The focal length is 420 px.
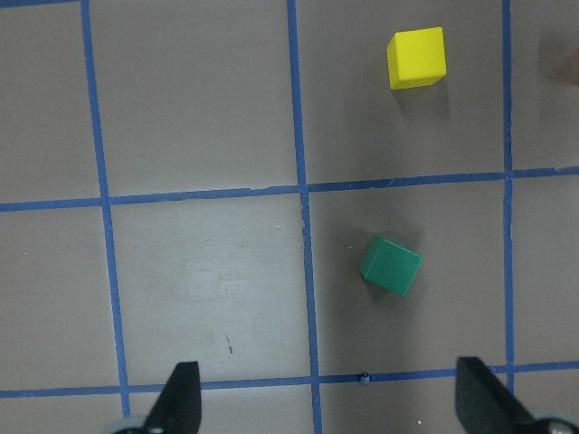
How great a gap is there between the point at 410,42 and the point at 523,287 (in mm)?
316

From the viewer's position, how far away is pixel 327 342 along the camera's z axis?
516mm

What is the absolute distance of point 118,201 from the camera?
19.88 inches

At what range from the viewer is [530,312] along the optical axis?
50.7cm

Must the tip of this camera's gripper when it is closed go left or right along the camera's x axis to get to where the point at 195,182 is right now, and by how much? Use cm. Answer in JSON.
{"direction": "left", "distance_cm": 12.7}

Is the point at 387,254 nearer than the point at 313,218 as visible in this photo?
Yes

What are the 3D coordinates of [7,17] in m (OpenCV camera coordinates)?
(-0.331, -0.235, 0.485)

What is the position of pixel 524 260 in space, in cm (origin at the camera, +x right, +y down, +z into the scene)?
(27.8, 5.0, 50.1)

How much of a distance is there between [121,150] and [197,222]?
0.124m

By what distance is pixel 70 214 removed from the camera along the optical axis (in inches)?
19.99

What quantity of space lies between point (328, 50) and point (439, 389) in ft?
1.411

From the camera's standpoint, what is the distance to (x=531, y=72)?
1.573ft

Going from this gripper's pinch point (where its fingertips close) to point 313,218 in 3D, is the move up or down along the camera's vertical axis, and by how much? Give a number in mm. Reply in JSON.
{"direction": "up", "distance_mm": 58}

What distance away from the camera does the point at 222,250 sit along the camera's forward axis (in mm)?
508

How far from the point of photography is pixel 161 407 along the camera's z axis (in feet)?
0.382

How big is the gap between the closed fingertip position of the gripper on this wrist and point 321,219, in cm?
34.6

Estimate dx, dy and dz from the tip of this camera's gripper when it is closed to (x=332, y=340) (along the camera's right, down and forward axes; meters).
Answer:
(0.037, 0.092, 0.355)

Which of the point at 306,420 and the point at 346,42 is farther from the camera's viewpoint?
the point at 306,420

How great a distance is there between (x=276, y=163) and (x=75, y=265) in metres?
0.276

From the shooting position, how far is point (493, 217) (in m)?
0.496

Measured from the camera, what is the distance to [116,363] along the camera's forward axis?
0.525 m

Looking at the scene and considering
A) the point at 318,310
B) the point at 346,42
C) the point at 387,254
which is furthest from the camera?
the point at 318,310

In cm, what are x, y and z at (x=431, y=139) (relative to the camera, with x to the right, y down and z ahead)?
(16.2, -9.2, 48.9)

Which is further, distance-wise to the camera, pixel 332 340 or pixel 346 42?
pixel 332 340

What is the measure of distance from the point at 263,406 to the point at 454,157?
38.3 centimetres

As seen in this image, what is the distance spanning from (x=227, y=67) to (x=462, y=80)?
0.271 meters

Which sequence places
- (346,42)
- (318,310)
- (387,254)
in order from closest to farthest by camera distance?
(387,254) → (346,42) → (318,310)
